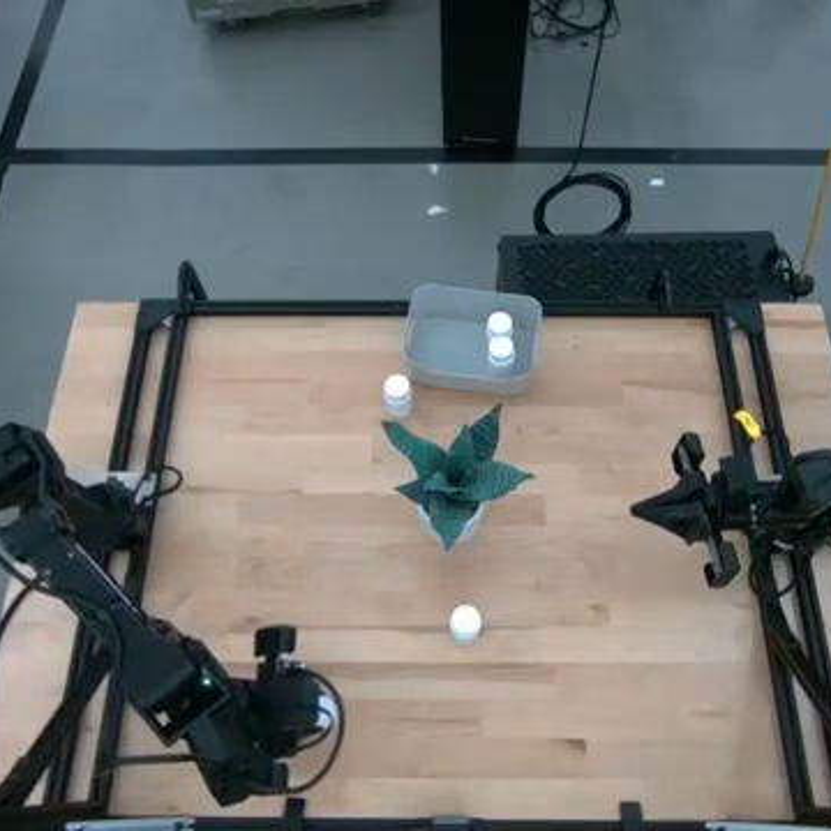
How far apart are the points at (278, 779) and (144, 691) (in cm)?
19.5
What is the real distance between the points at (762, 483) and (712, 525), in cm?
8.0
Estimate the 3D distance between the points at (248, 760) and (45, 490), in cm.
31.4
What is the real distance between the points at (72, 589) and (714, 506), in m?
0.68
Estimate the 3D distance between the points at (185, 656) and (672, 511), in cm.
53.9
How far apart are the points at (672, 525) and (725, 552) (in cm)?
7.6
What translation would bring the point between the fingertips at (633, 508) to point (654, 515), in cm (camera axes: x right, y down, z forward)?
2.2, 0.7, -0.7
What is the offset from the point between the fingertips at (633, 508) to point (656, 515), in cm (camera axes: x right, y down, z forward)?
2.4, 0.7, -0.8
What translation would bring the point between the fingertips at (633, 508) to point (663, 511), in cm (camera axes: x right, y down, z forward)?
3.1, 0.1, -1.1
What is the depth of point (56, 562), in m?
0.65
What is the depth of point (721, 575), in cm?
78.9
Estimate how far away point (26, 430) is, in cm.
68.3
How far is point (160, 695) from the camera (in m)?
0.69
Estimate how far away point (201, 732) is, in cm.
69.8
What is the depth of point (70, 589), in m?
0.65
